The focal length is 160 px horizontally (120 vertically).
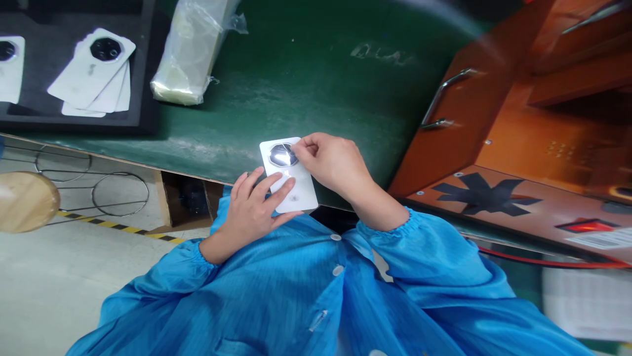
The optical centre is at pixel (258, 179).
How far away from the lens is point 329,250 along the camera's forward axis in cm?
27.4

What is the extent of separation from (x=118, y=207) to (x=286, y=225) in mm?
1230

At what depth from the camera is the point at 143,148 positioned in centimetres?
28.4

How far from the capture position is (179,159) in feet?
0.91

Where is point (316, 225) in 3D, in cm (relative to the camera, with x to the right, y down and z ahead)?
(12.8, 13.3, 34.8)

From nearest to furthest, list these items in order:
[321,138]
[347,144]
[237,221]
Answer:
[347,144]
[321,138]
[237,221]

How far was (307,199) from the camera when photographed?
27.6 cm

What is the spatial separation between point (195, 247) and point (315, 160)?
27.6 centimetres

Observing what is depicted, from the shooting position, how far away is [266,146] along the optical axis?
274 millimetres

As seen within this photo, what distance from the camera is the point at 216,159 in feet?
0.91

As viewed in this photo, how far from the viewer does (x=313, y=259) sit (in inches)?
9.87

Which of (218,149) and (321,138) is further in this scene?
(218,149)

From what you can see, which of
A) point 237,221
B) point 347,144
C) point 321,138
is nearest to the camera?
point 347,144

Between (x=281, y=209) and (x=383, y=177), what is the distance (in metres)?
0.19

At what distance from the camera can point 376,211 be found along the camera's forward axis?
0.637ft

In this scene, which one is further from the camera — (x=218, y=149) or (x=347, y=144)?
(x=218, y=149)

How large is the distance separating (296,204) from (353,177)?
0.11 metres

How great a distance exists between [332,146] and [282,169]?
9.6 cm

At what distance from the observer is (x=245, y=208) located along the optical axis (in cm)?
25.1

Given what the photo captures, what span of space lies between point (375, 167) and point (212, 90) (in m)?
0.34

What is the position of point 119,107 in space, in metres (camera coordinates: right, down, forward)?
(-0.228, -0.159, 0.261)

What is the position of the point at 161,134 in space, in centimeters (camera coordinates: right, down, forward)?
(-17.2, -10.7, 28.2)

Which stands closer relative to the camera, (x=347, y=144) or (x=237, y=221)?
(x=347, y=144)
